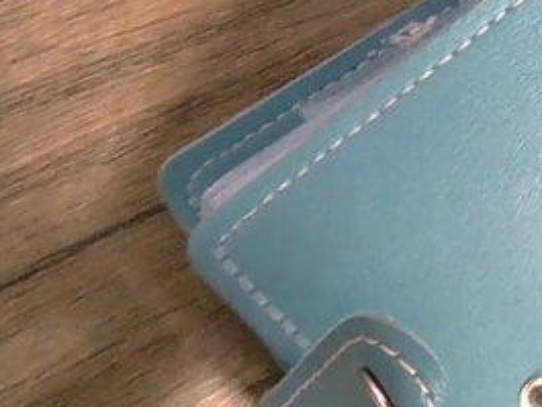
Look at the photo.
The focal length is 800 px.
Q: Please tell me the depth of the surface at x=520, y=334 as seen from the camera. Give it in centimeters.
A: Roughly 10.5 cm
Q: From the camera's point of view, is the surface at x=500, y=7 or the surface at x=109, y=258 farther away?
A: The surface at x=109, y=258
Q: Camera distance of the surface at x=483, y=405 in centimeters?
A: Roughly 10.8 cm
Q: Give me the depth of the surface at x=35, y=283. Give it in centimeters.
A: Roughly 12.0 cm
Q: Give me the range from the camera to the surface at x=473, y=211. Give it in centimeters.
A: Roughly 10.1 cm
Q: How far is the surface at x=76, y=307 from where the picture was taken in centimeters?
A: Roughly 12.1 cm
